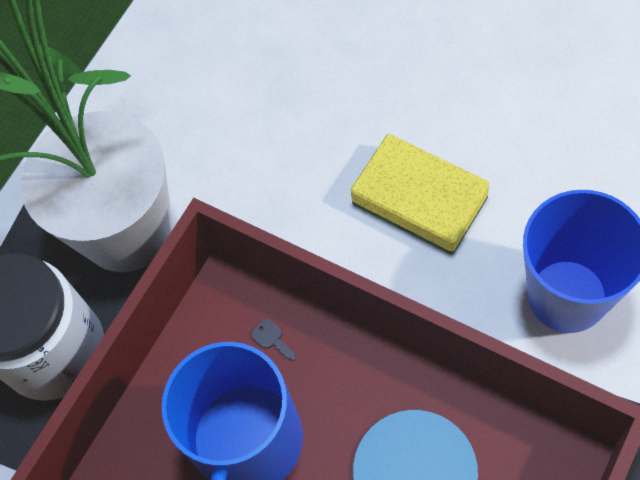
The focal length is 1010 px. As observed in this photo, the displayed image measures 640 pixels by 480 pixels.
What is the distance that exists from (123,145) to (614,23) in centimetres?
46.1

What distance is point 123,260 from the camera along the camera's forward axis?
832 mm

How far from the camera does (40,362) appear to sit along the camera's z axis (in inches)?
29.41

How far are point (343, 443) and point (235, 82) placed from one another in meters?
0.353

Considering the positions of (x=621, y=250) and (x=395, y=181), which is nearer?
(x=621, y=250)

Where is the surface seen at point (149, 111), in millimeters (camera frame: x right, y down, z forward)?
(-157, -118, 933)

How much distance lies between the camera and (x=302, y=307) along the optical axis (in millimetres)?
835

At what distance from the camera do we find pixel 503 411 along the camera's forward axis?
0.784 metres

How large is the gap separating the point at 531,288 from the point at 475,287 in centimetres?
7.5

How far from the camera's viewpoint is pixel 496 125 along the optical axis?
89.4 centimetres

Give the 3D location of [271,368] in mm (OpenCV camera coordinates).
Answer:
(-34, 90, 711)

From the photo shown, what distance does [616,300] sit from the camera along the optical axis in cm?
72.2

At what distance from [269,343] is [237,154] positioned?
18.4 centimetres

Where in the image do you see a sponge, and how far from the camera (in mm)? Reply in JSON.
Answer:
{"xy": [420, 193], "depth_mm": 842}

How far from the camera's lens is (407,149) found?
86.1 cm

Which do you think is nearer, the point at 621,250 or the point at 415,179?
the point at 621,250

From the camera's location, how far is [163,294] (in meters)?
0.808
